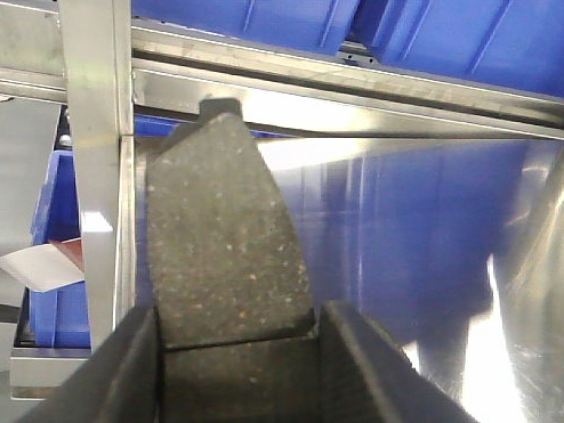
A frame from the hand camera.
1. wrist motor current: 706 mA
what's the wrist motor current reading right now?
706 mA
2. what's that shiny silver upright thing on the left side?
it's a metal post.
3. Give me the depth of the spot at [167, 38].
About 59.0 centimetres
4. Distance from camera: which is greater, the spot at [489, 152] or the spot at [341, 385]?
The spot at [489, 152]
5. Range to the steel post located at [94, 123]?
About 56.9 centimetres
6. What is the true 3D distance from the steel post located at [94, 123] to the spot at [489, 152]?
About 43.5 centimetres
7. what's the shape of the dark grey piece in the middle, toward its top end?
it narrows toward the top and ends in a small blunt tip.
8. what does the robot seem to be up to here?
reaching over a metal surface
